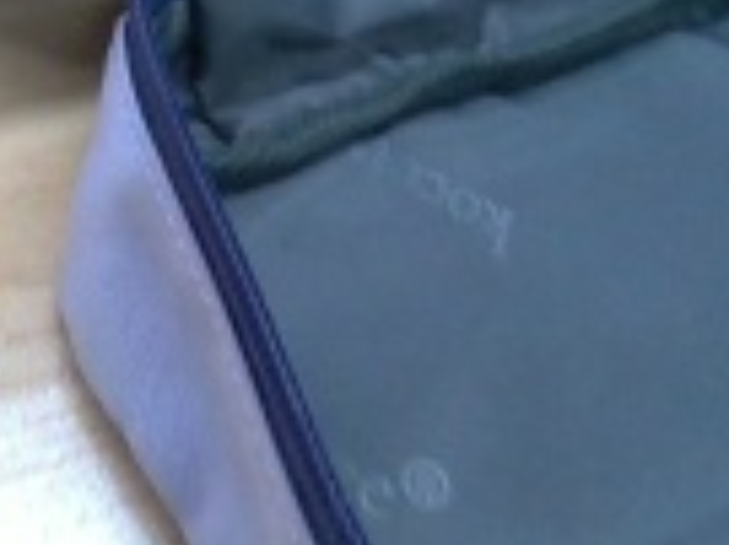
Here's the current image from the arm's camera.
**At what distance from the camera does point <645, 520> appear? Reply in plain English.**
Roughly 15cm.

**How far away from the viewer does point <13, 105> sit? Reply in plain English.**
The camera is 17cm from point <13, 105>.

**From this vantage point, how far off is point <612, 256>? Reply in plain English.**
17cm, roughly.

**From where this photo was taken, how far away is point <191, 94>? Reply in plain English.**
I'd say 16cm.

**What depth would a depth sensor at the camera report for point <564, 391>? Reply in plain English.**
Roughly 16cm from the viewpoint.

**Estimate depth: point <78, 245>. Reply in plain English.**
Estimated at 15cm.

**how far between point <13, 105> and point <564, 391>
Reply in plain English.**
It comes to 9cm.

